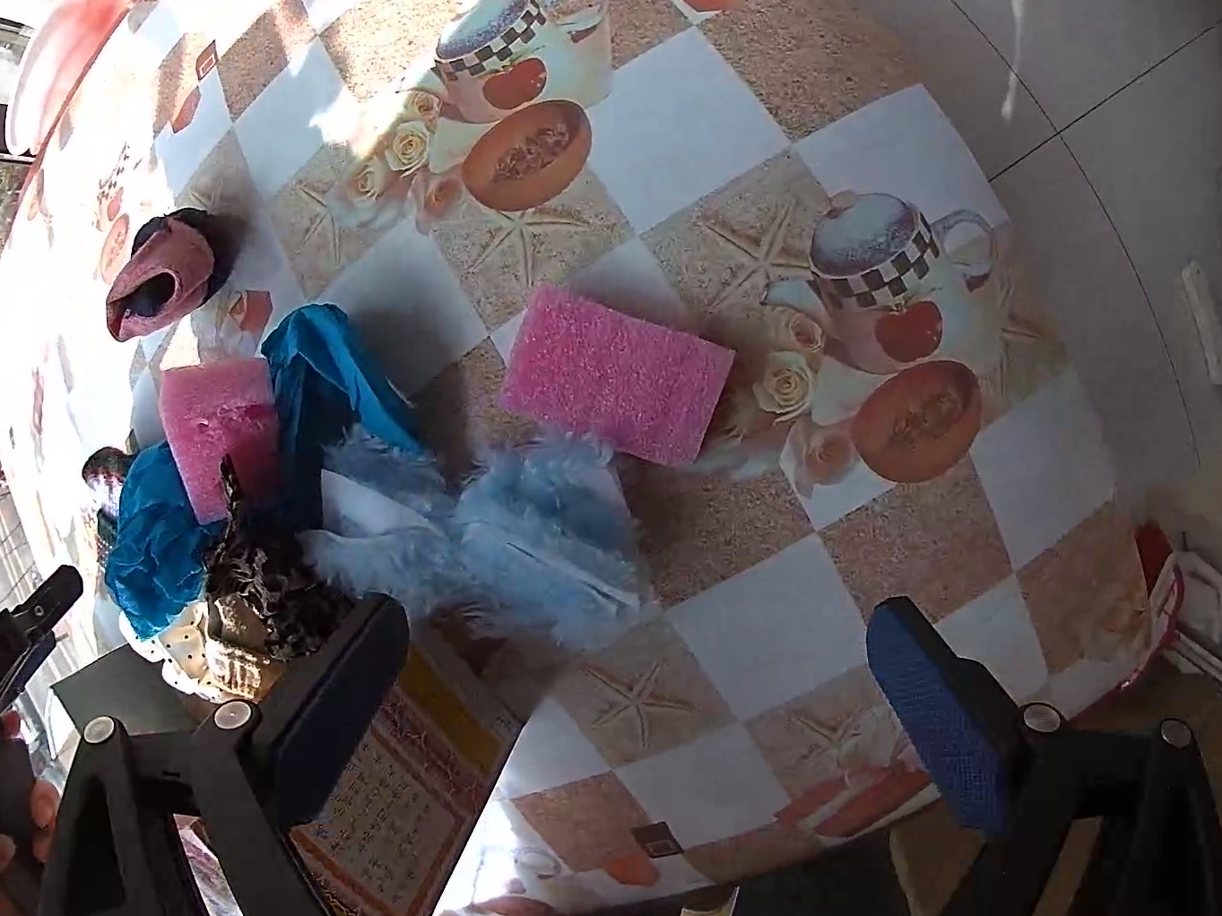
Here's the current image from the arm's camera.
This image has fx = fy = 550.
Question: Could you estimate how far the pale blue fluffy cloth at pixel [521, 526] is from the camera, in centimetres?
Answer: 17.4 cm

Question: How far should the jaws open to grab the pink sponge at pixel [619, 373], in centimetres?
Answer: 4.1 cm

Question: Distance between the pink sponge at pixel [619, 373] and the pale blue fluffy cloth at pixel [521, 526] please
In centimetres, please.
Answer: 5.9 cm

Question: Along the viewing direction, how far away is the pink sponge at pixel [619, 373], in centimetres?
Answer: 17.7 cm

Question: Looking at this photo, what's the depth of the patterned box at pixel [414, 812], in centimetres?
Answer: 14.7 cm

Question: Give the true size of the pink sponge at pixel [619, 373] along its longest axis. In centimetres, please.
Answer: 6.9 cm

